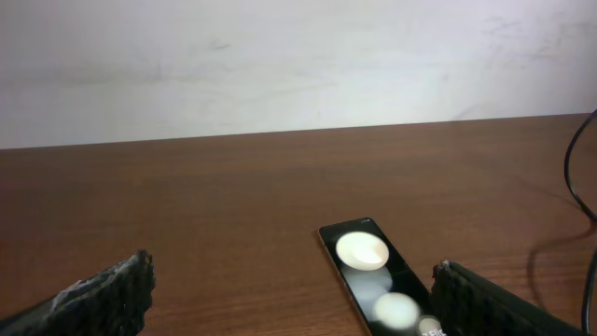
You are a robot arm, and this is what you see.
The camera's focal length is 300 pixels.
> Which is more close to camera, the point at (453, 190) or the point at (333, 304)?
That would be the point at (333, 304).
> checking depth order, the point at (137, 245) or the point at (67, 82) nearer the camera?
The point at (137, 245), I think.
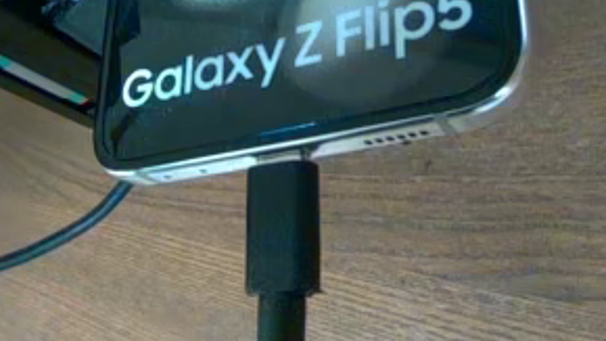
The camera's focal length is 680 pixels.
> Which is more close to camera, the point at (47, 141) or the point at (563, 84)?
That would be the point at (563, 84).
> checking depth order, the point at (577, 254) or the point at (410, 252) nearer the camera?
The point at (577, 254), I think.
